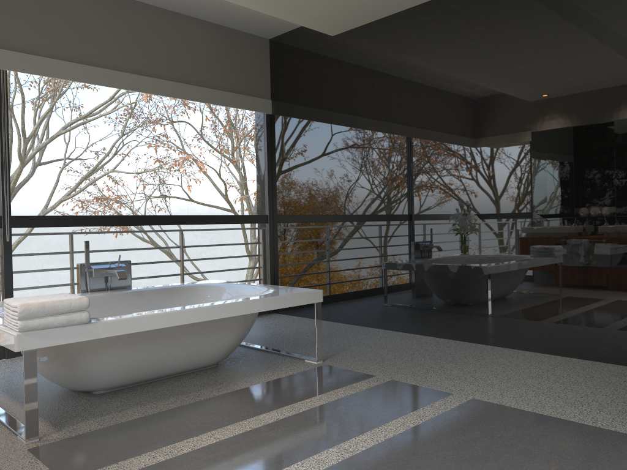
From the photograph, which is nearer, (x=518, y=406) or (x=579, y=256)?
(x=518, y=406)

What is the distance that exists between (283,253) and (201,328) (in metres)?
2.54

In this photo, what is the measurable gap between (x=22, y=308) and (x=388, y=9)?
3694 millimetres

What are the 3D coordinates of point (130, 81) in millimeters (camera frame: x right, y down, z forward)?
(-1614, -1308, 4779)

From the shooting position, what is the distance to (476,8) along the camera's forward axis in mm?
4175

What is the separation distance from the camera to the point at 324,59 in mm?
5343

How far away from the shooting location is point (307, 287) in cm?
559

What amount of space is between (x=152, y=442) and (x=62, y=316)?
0.72 metres

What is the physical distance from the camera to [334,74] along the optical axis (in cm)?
525

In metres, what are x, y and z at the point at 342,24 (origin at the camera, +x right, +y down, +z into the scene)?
(0.27, -1.87, 4.95)

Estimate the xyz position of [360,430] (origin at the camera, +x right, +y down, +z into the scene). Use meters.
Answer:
(0.22, 0.93, 2.51)

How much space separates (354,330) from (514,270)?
1532mm

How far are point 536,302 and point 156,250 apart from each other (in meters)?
4.38

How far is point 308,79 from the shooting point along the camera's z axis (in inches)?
217

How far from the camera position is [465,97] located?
168 inches

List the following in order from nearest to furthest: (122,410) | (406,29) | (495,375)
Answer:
(122,410)
(495,375)
(406,29)

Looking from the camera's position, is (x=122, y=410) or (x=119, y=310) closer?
(x=122, y=410)

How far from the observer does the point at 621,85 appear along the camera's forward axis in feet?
11.4

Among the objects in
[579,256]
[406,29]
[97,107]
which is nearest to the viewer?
[579,256]

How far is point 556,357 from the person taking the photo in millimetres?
3766

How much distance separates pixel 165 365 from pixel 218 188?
15.7 meters

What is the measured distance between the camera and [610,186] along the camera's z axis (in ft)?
11.6

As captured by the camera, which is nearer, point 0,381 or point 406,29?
point 0,381
